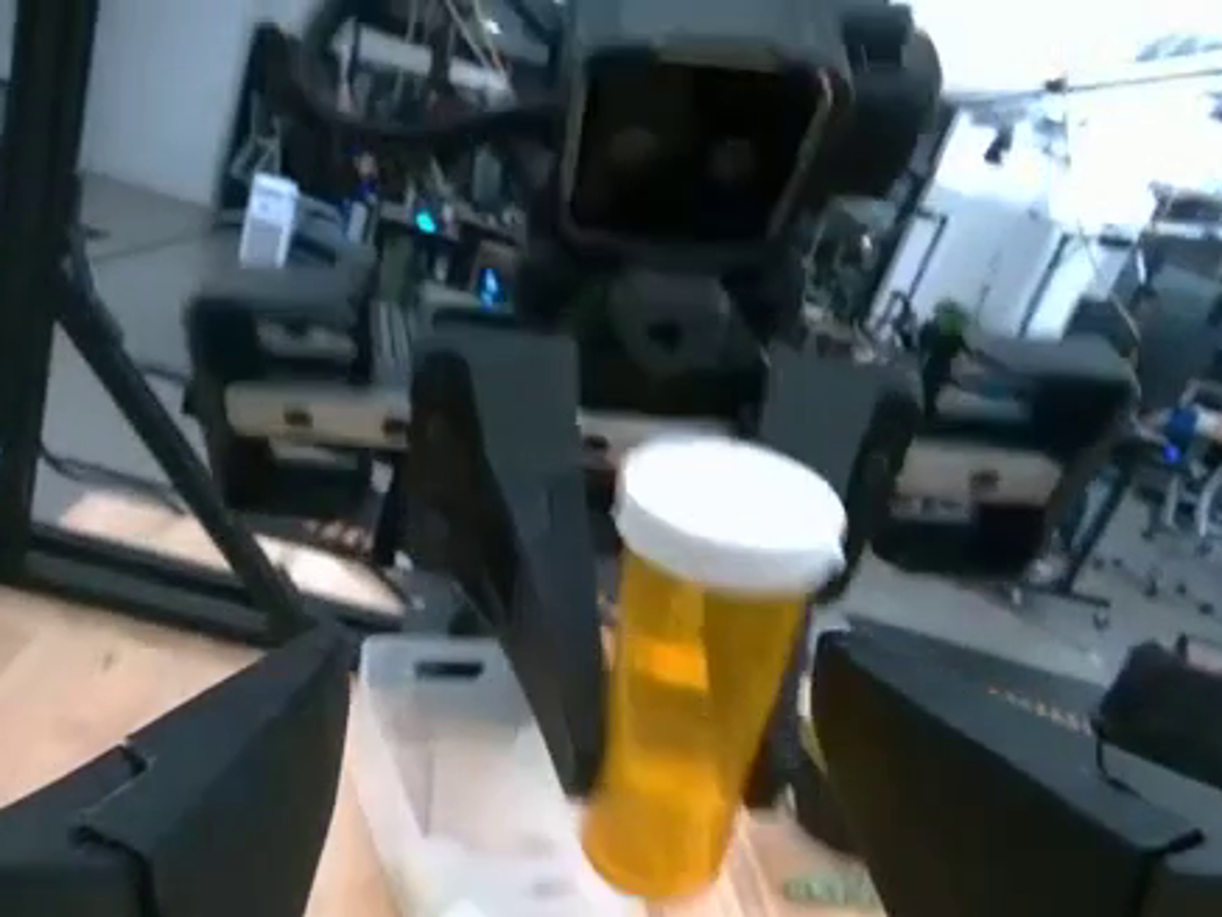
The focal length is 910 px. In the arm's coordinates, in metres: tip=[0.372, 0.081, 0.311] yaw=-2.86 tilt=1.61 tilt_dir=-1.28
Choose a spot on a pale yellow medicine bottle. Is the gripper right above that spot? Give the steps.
Pale yellow medicine bottle: pixel (728, 515)
Going straight down, the gripper lands at: (595, 662)
Gap right in the image ~ 0.009 m
Gap up in the image ~ 0.002 m
Image right, in the arm's axes = (cos(yaw), sin(yaw)) = (cos(-2.86), sin(-2.86)) = (-0.961, -0.278)
Image up, in the arm's axes = (-sin(yaw), cos(yaw)) = (0.278, -0.961)
Move = gap right * image right + gap up * image up = 0.009 * (-0.961, -0.278) + 0.002 * (0.278, -0.961) = (-0.008, -0.004) m
Target = tip + move = (0.372, 0.081) + (-0.008, -0.004) = (0.364, 0.077) m
Length of the move = sqrt((-0.008)**2 + (-0.004)**2) = 0.009 m
Lined up (within 0.02 m)? 0.009 < 0.02, so yes
